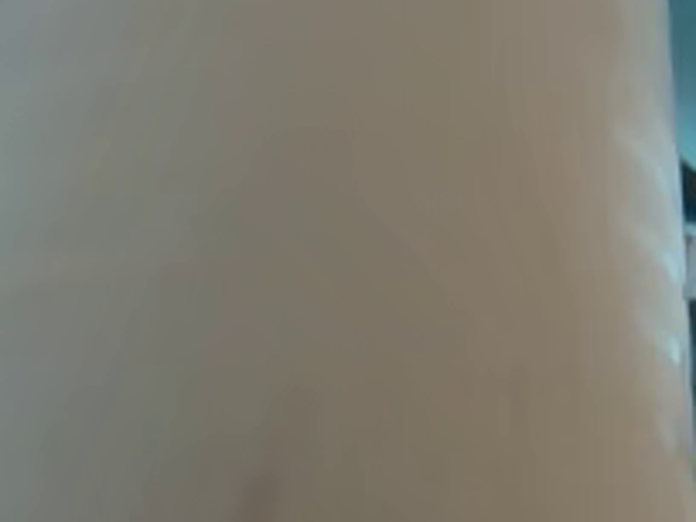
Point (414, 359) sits 0.069 m from the camera.
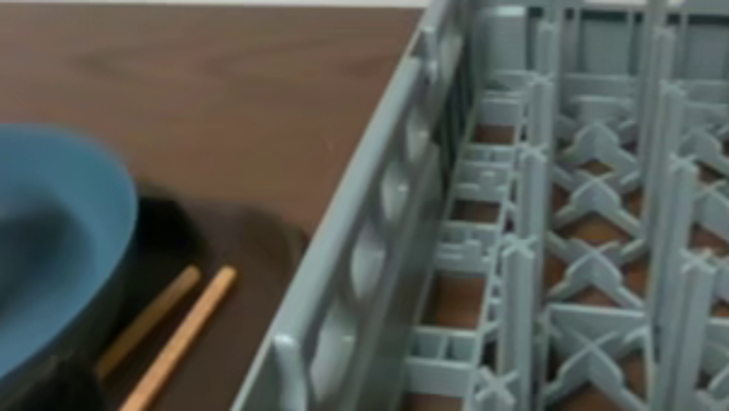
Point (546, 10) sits 0.439 m from the camera.
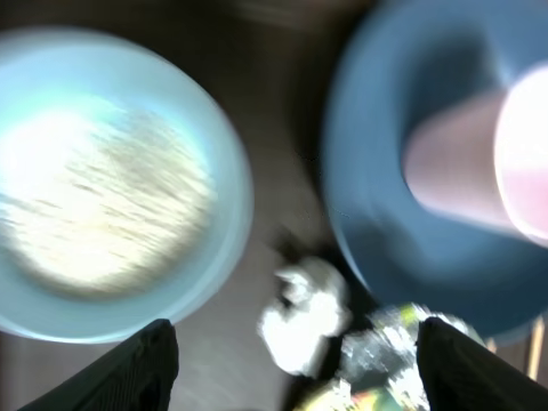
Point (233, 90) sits 0.207 m from the camera.
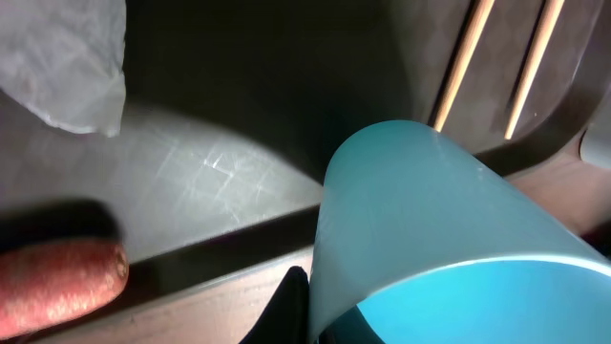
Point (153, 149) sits 0.111 m from the camera.
